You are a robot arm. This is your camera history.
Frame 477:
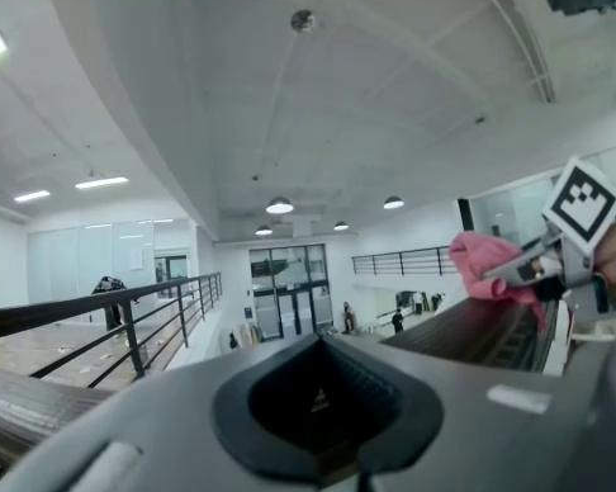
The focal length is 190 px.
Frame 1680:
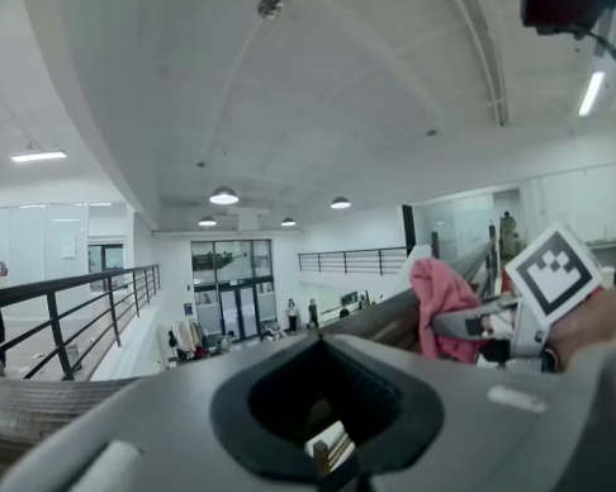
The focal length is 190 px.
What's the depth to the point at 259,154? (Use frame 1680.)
4.20 metres
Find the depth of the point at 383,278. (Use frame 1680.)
5.39 metres
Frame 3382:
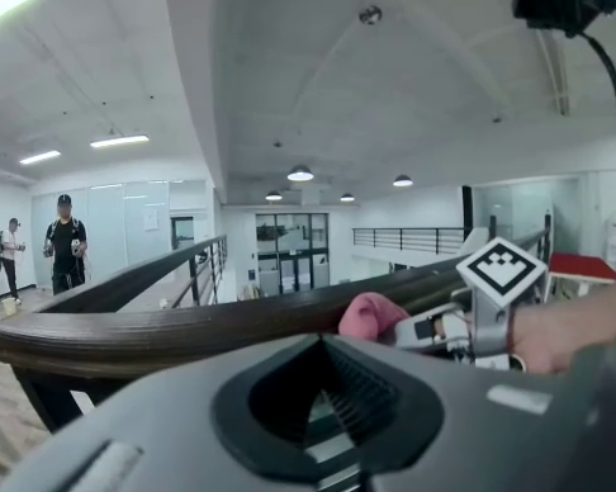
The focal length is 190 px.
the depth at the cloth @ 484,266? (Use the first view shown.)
0.21 metres
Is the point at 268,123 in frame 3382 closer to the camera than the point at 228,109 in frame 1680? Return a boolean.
false
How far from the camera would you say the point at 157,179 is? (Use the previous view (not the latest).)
4.17 metres
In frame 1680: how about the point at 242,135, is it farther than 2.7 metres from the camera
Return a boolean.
true
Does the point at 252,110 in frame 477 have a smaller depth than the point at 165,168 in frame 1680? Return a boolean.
true
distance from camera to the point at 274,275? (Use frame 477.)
7.53 metres
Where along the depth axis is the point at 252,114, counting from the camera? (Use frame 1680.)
2.93 metres
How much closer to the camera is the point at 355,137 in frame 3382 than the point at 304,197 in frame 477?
1.79 metres
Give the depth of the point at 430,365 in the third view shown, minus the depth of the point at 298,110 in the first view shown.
-2.73 metres
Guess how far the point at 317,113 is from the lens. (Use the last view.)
3.53 metres
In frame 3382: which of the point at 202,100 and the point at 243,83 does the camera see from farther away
the point at 243,83
